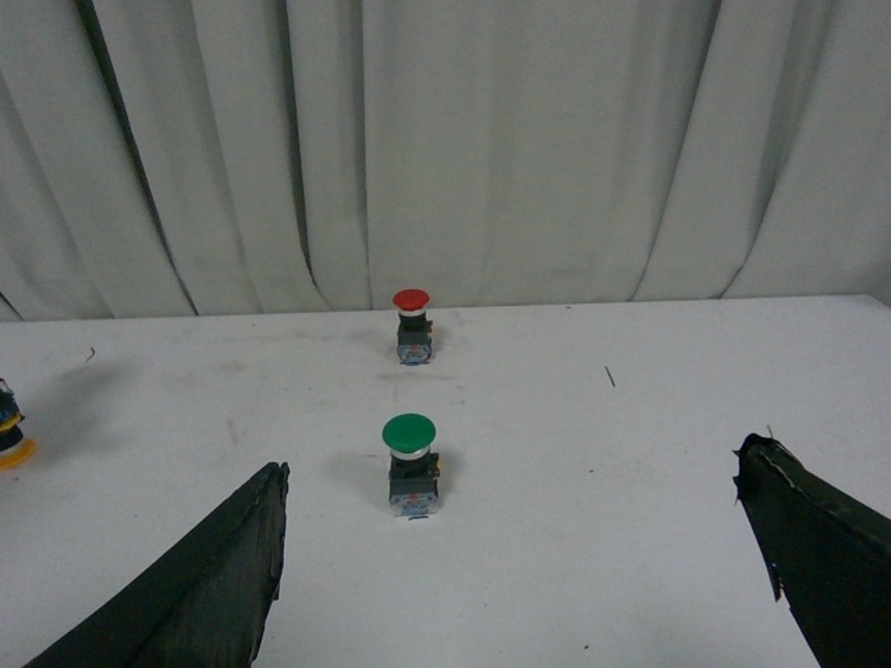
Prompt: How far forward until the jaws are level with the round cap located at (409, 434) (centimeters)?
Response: I'd say 23.0cm.

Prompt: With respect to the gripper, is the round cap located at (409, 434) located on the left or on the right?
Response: It's left for the round cap located at (409, 434).

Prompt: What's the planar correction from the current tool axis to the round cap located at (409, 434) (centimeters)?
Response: Shift 3.5cm to the left and 18.4cm down.

